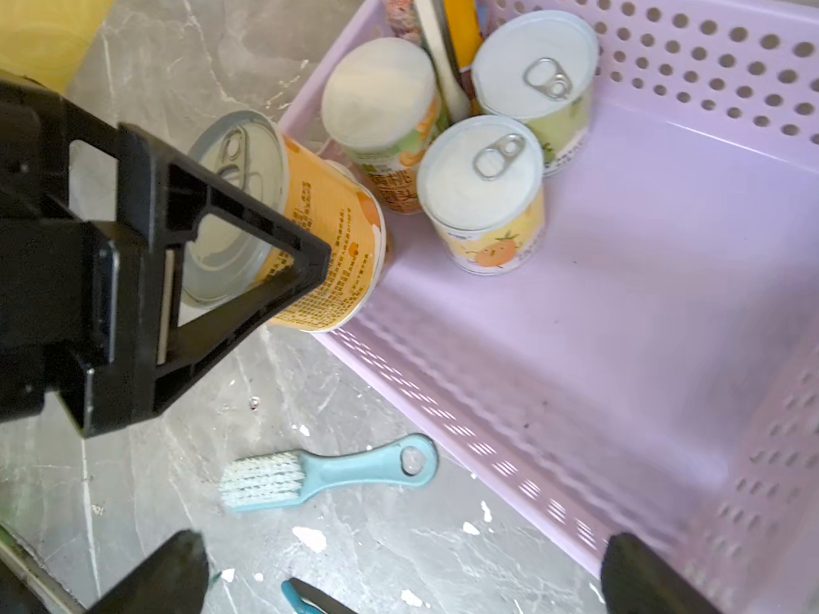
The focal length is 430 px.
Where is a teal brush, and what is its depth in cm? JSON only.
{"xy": [267, 481], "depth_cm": 29.8}
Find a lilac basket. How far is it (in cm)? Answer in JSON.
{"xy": [680, 384], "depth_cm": 24.6}
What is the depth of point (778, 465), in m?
0.189
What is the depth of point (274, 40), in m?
0.455
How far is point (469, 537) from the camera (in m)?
0.261
